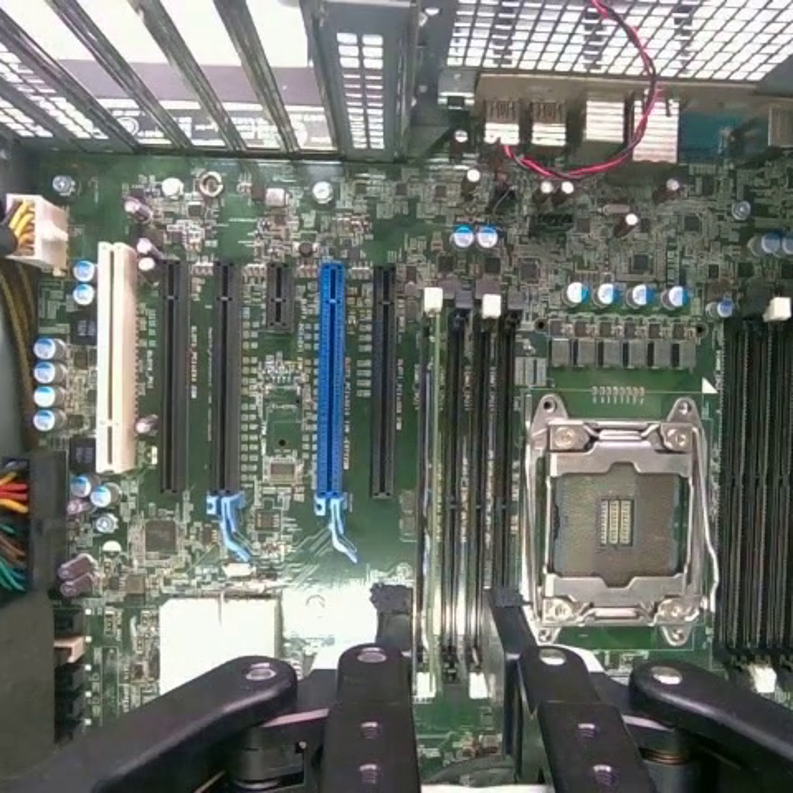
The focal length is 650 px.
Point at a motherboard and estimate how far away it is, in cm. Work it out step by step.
Pixel: (354, 397)
Edges: (432, 163), (444, 761)
Size in the image = sqrt((444 - 432)**2 + (761 - 163)**2) = 598 px
Real size ~ 24.4 cm
Depth = focal length * real size / size in the image = 650 * 24.4 / 598 = 26.5 cm
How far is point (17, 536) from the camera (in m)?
0.233
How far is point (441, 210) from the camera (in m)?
0.261
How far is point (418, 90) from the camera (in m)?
0.237
